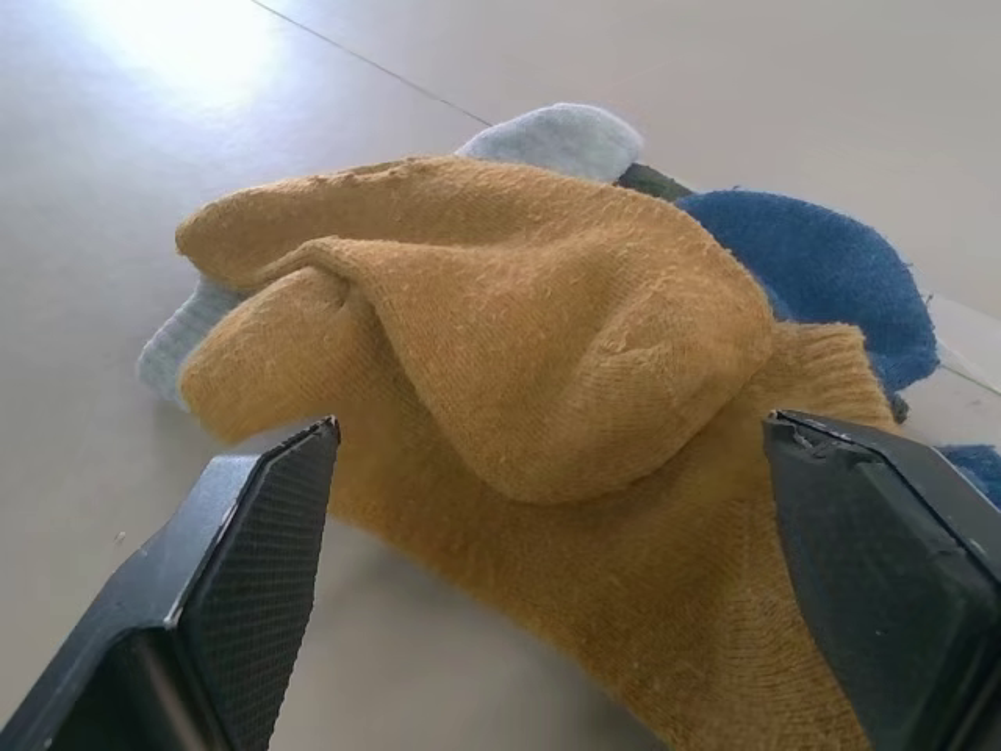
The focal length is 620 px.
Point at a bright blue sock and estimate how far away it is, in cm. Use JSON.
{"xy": [814, 260], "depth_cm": 15.9}
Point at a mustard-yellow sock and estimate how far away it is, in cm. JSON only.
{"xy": [532, 376], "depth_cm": 11.7}
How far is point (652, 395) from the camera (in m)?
0.107
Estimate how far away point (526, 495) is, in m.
0.112
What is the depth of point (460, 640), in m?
0.119
